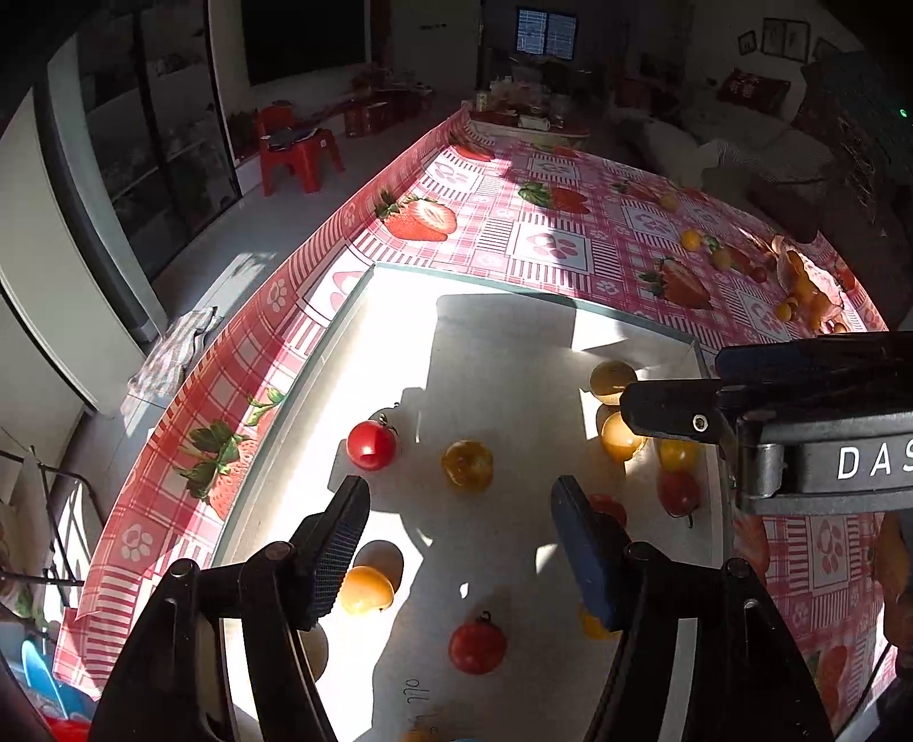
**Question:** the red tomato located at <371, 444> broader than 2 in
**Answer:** no

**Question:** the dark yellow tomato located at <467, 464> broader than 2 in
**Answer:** no

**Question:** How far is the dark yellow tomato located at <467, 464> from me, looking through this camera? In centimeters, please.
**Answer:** about 14.7 cm

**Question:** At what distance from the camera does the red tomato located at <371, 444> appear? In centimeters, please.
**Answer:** about 15.1 cm

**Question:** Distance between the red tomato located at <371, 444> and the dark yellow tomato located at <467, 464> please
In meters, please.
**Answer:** about 0.043 m

